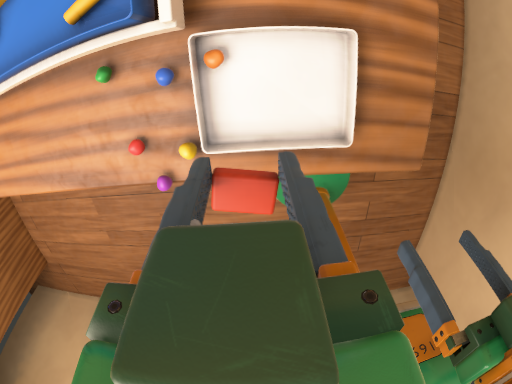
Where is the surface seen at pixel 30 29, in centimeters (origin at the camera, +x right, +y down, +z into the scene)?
(-36.5, -26.3, 22.8)

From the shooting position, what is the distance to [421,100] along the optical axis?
13.35 inches

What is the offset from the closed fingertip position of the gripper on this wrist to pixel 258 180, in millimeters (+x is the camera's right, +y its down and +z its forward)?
(9, 10, -7)

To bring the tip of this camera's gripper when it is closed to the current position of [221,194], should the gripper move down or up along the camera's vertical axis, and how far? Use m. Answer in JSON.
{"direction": "down", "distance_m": 0.019}

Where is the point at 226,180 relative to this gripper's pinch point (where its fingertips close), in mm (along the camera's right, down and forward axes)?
(-11, 10, -8)

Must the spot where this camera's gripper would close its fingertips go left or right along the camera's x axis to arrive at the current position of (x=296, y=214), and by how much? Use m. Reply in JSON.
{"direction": "right", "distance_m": 0.025}

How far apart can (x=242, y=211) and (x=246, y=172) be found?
0.028 meters

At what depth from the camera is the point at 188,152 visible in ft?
1.198

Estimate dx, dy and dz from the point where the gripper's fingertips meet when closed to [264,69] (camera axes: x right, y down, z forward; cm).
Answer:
(1.9, -15.3, 15.5)

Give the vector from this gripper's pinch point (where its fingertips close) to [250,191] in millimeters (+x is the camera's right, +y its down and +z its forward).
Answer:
(4, 17, -3)

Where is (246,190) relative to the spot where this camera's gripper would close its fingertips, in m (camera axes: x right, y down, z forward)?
(0.001, 0.017, -0.003)

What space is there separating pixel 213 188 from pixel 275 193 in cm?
4.1

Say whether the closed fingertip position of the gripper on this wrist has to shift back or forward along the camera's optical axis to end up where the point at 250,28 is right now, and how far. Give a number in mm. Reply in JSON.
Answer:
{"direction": "forward", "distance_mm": 98}

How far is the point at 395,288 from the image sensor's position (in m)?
1.807

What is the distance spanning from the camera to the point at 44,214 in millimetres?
1385

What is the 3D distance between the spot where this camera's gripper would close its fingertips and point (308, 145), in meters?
0.210

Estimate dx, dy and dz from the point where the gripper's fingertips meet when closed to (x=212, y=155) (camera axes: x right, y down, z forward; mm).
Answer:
(-62, -40, 226)

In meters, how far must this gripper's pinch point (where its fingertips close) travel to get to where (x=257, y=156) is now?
0.232

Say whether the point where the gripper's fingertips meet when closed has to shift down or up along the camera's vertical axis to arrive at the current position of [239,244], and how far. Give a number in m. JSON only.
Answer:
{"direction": "down", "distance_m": 0.027}

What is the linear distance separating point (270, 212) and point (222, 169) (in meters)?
0.044
